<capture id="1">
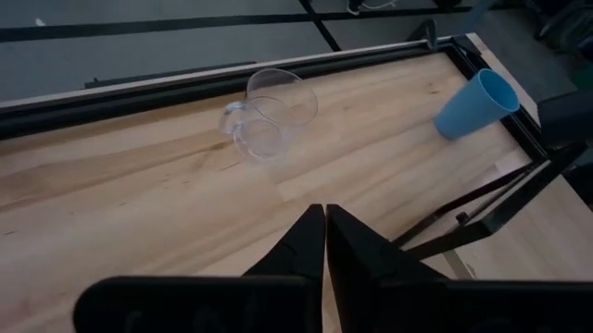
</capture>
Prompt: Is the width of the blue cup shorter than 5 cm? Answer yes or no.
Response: No.

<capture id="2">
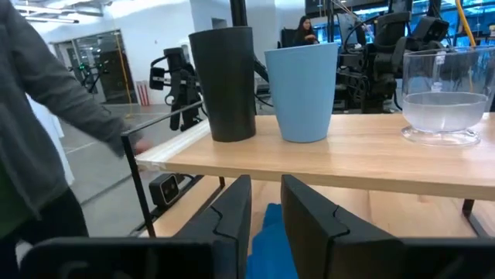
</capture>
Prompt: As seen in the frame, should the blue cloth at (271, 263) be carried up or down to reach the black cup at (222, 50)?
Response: Up.

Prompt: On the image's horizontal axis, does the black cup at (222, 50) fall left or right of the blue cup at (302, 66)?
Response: Left.

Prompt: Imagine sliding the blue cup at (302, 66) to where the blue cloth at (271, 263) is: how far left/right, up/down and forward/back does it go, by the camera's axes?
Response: Left by 2.5 cm, down by 21.2 cm and forward by 4.5 cm.

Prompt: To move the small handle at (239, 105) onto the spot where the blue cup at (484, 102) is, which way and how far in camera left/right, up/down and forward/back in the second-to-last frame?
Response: Right by 32.5 cm, up by 3.7 cm and forward by 14.8 cm.

